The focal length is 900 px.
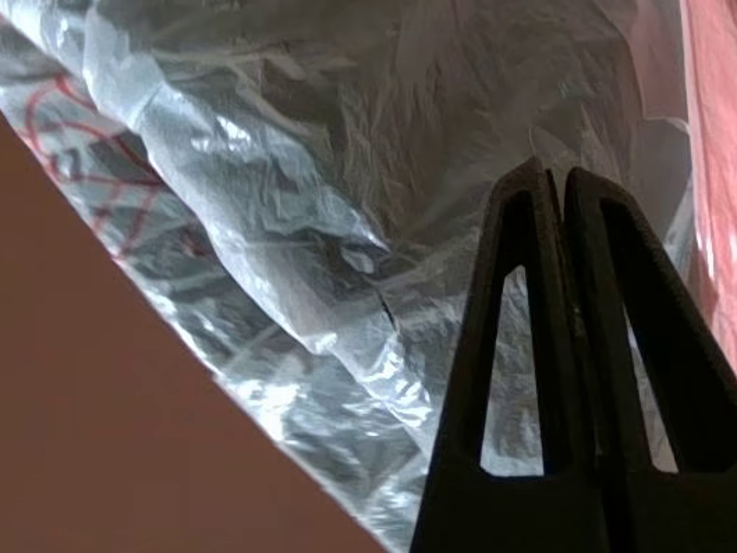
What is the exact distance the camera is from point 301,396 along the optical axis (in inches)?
14.75

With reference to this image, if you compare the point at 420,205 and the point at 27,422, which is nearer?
the point at 420,205

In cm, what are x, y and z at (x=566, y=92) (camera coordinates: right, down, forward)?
(3.6, -3.4, 16.0)

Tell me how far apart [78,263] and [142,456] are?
0.19 metres

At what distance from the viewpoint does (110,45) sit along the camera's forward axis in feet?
0.48

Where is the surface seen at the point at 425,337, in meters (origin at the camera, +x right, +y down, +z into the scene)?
(0.009, 0.010, 0.144)

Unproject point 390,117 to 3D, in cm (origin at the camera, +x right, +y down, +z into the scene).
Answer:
(0.4, -2.6, 14.7)

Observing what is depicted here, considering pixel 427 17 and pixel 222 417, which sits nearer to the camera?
pixel 427 17

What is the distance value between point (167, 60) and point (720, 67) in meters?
0.10

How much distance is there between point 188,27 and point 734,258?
10.5cm

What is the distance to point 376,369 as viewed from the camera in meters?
0.15

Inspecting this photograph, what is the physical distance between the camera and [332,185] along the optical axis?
140 millimetres

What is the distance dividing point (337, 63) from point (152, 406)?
0.79m

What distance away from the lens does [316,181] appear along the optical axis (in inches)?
5.50

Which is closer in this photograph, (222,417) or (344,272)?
(344,272)

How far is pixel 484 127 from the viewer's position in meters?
0.15

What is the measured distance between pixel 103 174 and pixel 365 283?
225 millimetres

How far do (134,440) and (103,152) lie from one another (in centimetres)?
59.5

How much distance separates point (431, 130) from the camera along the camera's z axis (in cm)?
15.0

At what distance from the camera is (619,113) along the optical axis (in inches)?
6.39

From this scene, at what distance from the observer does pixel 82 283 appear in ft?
2.92
